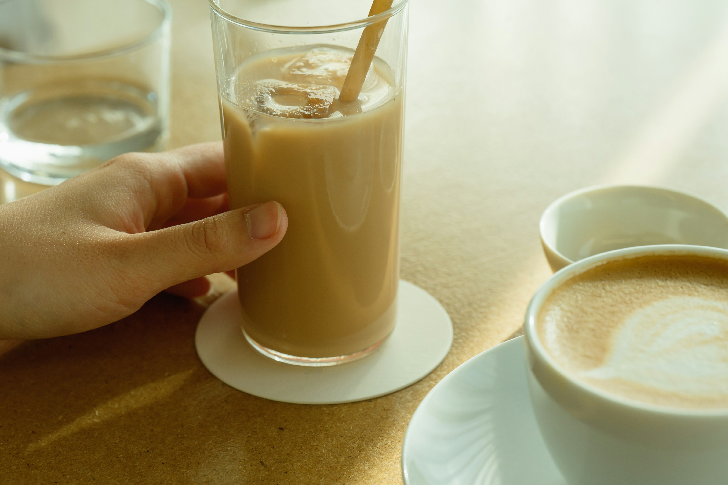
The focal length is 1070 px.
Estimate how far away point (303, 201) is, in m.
0.377
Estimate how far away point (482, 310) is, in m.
0.442
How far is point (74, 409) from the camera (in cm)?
39.1
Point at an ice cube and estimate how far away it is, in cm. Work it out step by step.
Pixel: (292, 99)
Edge pixels: (251, 96), (333, 102)
Size in pixels = sqrt((333 - 251)^2 + (102 - 96)^2) = 82 px
True size: about 2.8 cm
Distance from the camera = focal length * true size / size in pixels = 1070 * 2.8 / 82 = 36.5 cm
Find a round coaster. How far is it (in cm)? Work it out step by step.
Pixel: (338, 380)
Edge pixels: (203, 363), (448, 347)
Size in pixels = sqrt((448 - 203)^2 + (363 - 347)^2) = 246 px
True size: about 9.5 cm
Distance from the camera = focal length * true size / size in pixels = 1070 * 9.5 / 246 = 41.3 cm
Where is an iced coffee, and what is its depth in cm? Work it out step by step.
Pixel: (317, 200)
Edge pixels: (306, 47), (330, 357)
Size in pixels = sqrt((330 - 306)^2 + (357 - 47)^2) = 311 px
True size: about 11.1 cm
Distance from the camera = focal length * true size / size in pixels = 1070 * 11.1 / 311 = 38.2 cm
